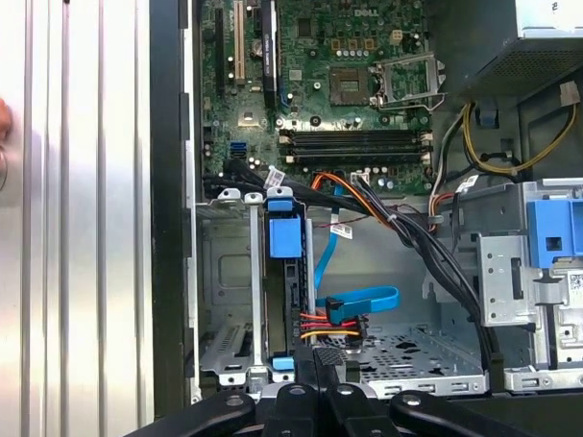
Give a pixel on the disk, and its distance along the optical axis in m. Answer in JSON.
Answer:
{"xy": [283, 271], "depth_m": 0.262}

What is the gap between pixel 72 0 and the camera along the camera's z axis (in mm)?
427

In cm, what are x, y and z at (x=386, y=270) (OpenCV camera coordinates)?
(10.4, 5.7, 41.8)

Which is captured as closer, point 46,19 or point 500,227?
point 500,227

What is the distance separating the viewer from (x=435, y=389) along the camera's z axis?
0.801ft

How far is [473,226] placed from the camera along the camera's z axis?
33.2 centimetres

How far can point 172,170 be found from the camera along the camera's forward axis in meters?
0.240

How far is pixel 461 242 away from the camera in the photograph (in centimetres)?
40.3

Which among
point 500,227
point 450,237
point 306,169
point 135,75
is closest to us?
point 500,227

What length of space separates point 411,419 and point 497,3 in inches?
12.60

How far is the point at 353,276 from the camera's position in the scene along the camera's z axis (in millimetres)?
417

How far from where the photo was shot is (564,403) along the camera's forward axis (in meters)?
0.245

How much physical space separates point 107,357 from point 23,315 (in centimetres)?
9.9

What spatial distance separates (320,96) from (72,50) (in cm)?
28.3

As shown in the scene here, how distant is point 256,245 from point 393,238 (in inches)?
8.34

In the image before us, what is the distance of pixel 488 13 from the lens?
1.014 feet

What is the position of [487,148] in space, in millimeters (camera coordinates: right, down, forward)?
(220, -79, 424)

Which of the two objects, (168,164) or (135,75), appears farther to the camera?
(135,75)
